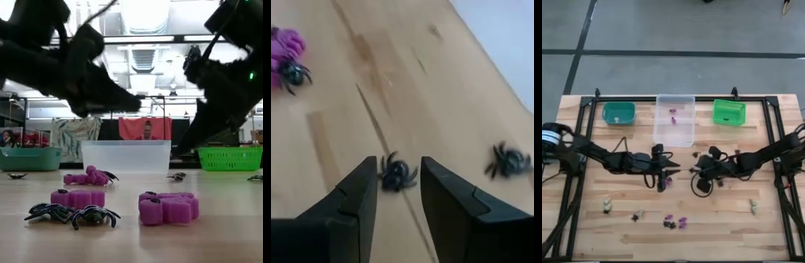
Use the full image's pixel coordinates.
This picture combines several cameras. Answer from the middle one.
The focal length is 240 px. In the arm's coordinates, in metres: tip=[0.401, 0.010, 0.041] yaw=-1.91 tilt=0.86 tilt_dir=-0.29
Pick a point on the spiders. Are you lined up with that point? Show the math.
Spiders: at (397, 174)
Going straight down, the gripper lands at: (401, 195)
Offset right in the picture ≈ -0.002 m
Offset up in the picture ≈ 0.013 m
Picture right, in the arm's axes = (cos(yaw), sin(yaw)) = (cos(-1.91), sin(-1.91)) = (-0.333, -0.943)
Picture up, in the arm's axes = (-sin(yaw), cos(yaw)) = (0.943, -0.333)
Move = offset right × picture right + offset up × picture up = -0.002 × (-0.333, -0.943) + 0.013 × (0.943, -0.333) = (0.013, -0.002) m
Goal = tip + move = (0.401, 0.010) + (0.013, -0.002) = (0.414, 0.008) m
Length of the move = √(0.013² + (-0.002)²) = 0.013 m
Lined up (within 0.02 m)? 0.013 < 0.02, so yes
